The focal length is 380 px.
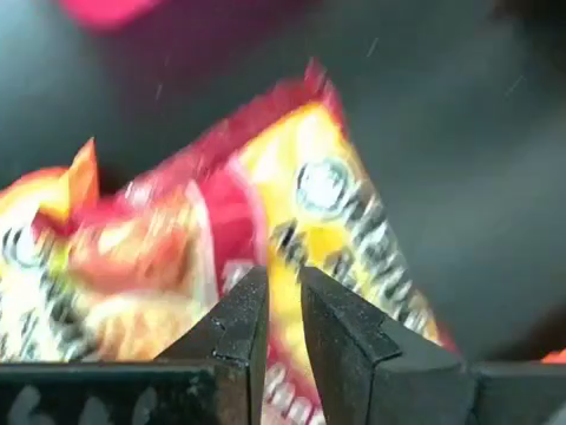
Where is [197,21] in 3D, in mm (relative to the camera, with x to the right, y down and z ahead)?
(-39, -86, 170)

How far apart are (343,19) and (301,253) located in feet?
0.386

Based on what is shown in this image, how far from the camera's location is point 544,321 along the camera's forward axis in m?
0.165

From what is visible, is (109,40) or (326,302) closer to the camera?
(326,302)

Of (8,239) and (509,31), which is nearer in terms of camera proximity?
(8,239)

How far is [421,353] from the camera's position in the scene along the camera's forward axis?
6.2 cm

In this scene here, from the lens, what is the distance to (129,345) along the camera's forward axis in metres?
0.111

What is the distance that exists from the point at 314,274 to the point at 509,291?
109 millimetres

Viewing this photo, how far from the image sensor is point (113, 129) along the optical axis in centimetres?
16.0

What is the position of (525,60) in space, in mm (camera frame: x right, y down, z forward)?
(108, -68, 181)

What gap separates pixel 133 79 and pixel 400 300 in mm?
140

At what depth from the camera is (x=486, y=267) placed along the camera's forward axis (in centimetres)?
16.6

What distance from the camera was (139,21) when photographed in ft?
0.548

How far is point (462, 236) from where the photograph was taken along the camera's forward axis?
167mm

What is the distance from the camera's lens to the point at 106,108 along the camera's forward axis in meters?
0.161

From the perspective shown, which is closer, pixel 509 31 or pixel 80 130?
pixel 80 130

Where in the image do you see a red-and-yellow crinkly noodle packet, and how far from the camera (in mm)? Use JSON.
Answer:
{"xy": [343, 236], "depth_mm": 120}

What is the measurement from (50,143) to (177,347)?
0.137 metres
